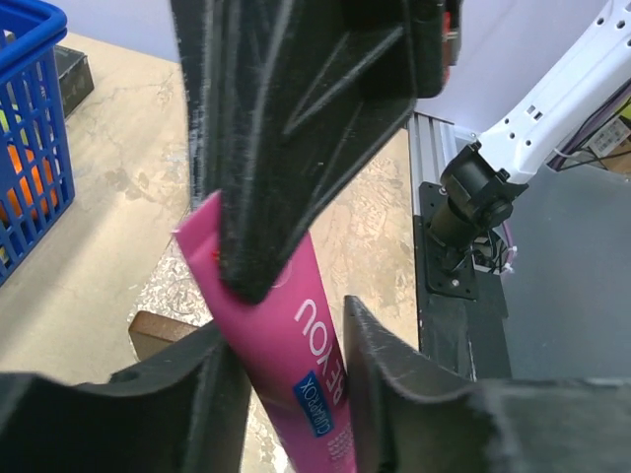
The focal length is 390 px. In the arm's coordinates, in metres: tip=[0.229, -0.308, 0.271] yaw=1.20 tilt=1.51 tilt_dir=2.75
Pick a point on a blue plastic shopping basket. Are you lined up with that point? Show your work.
Blue plastic shopping basket: at (35, 172)
Going straight down, the gripper lands at: (300, 303)
Error right in the image ≈ -0.229 m
Error up in the image ≈ 0.200 m
Image right, in the arm's axes = (cos(yaw), sin(yaw)) = (cos(1.20), sin(1.20)) = (0.362, 0.932)
Image up, in the arm's axes = (-sin(yaw), cos(yaw)) = (-0.932, 0.362)
Move = error right * image right + error up * image up = -0.229 * (0.362, 0.932) + 0.200 * (-0.932, 0.362) = (-0.269, -0.141) m
Goal = tip + move = (0.229, -0.308) + (-0.269, -0.141) = (-0.040, -0.449) m
Distance to move = sqrt((-0.269)^2 + (-0.141)^2) = 0.304 m
Lined up (within 0.02 m)? 0.304 >= 0.02, so no
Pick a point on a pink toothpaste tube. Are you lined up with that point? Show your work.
Pink toothpaste tube: at (283, 339)
Going straight down, the gripper lands at: (300, 303)
Error right in the image ≈ -0.010 m
Error up in the image ≈ -0.032 m
Image right, in the arm's axes = (cos(yaw), sin(yaw)) = (cos(1.20), sin(1.20)) = (0.362, 0.932)
Image up, in the arm's axes = (-sin(yaw), cos(yaw)) = (-0.932, 0.362)
Move = error right * image right + error up * image up = -0.010 * (0.362, 0.932) + (-0.032) * (-0.932, 0.362) = (0.026, -0.021) m
Goal = tip + move = (0.229, -0.308) + (0.026, -0.021) = (0.255, -0.329) m
Distance to move = sqrt(0.026^2 + (-0.021)^2) = 0.033 m
Lined up (within 0.02 m)? 0.033 >= 0.02, so no
